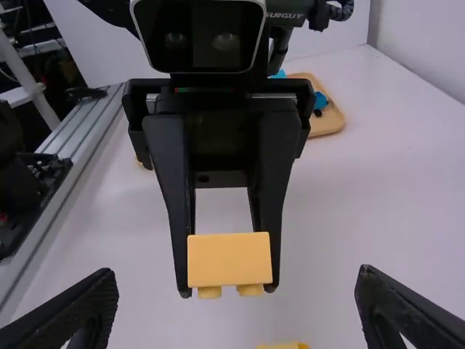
pixel of the yellow block - (230, 259)
